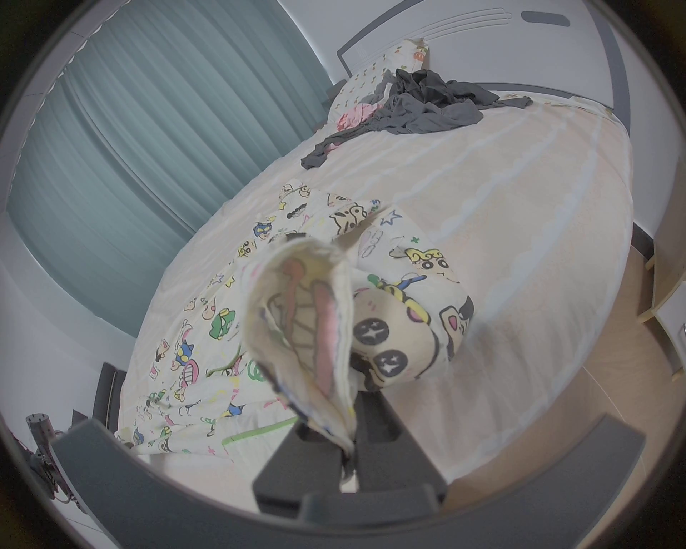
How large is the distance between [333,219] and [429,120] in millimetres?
322

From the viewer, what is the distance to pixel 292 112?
3.867ft

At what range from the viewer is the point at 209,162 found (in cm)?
108.1

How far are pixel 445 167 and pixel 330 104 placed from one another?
161.0cm

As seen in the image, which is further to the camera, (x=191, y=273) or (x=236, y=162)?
(x=236, y=162)

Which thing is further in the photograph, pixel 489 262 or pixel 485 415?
pixel 489 262

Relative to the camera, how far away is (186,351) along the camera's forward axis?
21.6cm

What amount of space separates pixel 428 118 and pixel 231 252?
51.2 centimetres

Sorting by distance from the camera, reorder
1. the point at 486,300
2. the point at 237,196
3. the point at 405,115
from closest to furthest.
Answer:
the point at 486,300
the point at 405,115
the point at 237,196

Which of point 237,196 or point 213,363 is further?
point 237,196

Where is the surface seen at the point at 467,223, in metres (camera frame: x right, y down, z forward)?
(0.114, -0.047, 0.146)

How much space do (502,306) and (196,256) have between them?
34.16 inches

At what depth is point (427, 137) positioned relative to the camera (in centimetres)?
28.6

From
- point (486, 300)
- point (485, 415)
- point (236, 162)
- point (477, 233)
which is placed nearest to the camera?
point (485, 415)

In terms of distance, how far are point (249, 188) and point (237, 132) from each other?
0.702 metres

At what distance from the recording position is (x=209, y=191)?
1.195 metres

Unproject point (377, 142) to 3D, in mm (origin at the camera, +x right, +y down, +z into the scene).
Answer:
(83, -315, 378)

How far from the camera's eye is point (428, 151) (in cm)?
25.4

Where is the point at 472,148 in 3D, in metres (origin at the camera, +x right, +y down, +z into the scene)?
(0.194, -0.190, 0.206)

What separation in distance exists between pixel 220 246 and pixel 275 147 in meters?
1.243

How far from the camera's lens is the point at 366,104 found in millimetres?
461

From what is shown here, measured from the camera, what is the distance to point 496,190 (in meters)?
0.148

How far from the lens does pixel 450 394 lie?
88 millimetres
